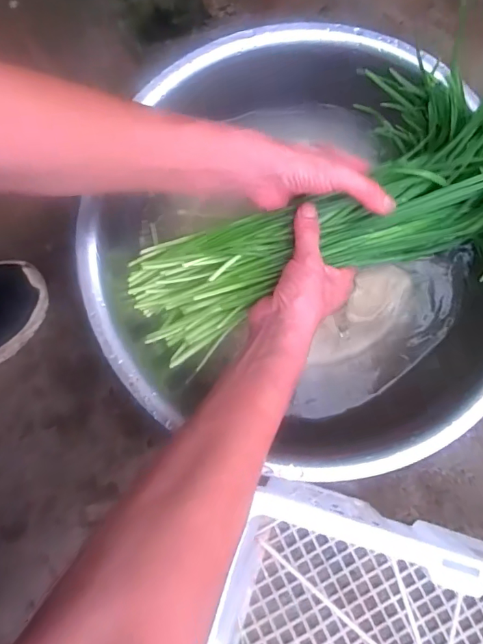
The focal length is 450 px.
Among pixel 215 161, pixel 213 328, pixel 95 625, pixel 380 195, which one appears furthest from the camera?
pixel 213 328

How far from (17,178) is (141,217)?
0.663ft

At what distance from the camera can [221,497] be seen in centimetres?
26.5

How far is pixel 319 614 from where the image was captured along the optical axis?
476 millimetres

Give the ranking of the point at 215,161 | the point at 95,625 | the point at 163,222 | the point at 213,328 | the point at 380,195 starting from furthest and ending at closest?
1. the point at 163,222
2. the point at 213,328
3. the point at 380,195
4. the point at 215,161
5. the point at 95,625

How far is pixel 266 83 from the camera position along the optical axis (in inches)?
17.08

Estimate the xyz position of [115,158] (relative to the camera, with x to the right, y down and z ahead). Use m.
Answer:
(-0.085, -0.113, 0.299)

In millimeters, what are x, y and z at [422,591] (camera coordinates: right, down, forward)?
(179, 257, 470)

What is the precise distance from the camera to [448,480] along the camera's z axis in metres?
0.487

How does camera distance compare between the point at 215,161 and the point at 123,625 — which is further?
the point at 215,161

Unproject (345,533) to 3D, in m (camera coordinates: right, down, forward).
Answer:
(0.072, 0.139, 0.323)

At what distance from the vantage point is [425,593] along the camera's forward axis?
46.9cm

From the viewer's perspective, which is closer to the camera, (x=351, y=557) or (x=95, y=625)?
(x=95, y=625)

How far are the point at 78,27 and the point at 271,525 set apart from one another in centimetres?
62.6

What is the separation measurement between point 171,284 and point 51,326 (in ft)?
0.554

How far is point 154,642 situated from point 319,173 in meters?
0.307

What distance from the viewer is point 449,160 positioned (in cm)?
38.1

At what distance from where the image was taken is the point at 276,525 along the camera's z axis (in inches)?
19.33

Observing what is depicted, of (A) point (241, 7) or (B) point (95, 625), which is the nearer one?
(B) point (95, 625)

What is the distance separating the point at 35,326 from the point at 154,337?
168 millimetres

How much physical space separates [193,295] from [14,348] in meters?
0.222

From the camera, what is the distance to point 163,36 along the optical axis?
0.523 meters

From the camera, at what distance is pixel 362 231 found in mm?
401
